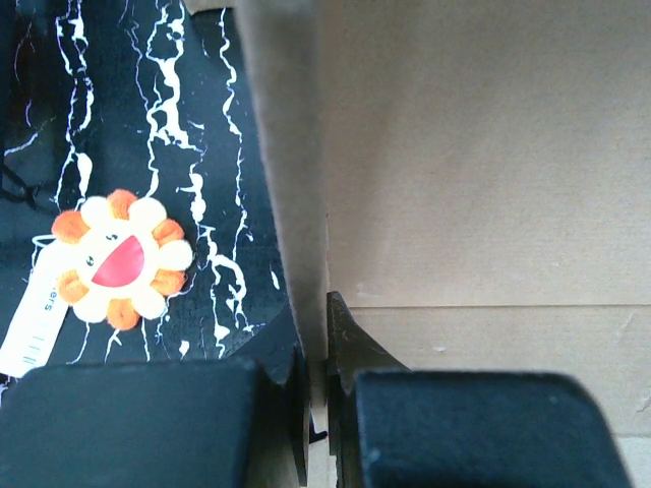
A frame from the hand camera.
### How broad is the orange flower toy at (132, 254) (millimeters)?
66 millimeters.

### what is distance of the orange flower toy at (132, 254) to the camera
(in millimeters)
200 millimeters.

